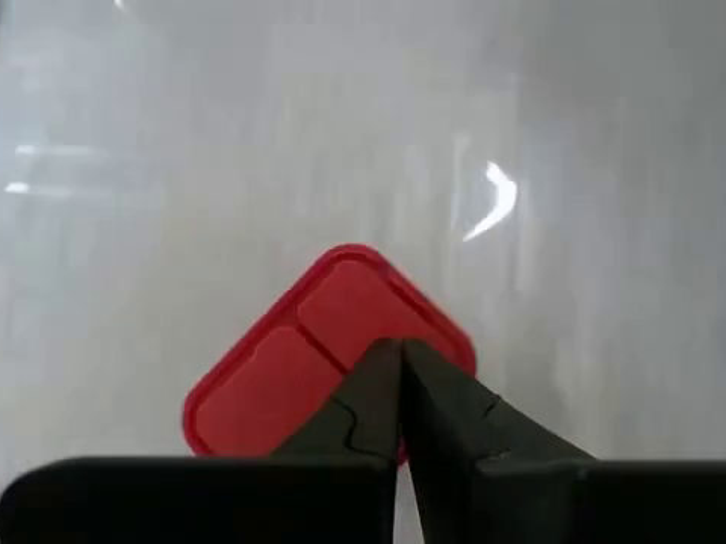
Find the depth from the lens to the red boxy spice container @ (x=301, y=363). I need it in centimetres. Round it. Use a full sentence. From the lens, the red boxy spice container @ (x=301, y=363) is about 11 centimetres away.
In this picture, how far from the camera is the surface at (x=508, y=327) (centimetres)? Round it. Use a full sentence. The z-distance from the camera to the surface at (x=508, y=327) is 19 centimetres.
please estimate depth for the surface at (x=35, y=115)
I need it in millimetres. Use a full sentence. From the viewpoint of this photo, the surface at (x=35, y=115) is 231 millimetres away.
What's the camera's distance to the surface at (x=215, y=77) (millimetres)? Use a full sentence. The z-distance from the camera to the surface at (x=215, y=77) is 224 millimetres.
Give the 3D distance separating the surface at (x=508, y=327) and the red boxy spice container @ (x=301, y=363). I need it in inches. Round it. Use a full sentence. The surface at (x=508, y=327) and the red boxy spice container @ (x=301, y=363) are 4 inches apart.
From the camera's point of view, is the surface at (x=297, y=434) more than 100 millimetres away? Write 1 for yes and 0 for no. 0
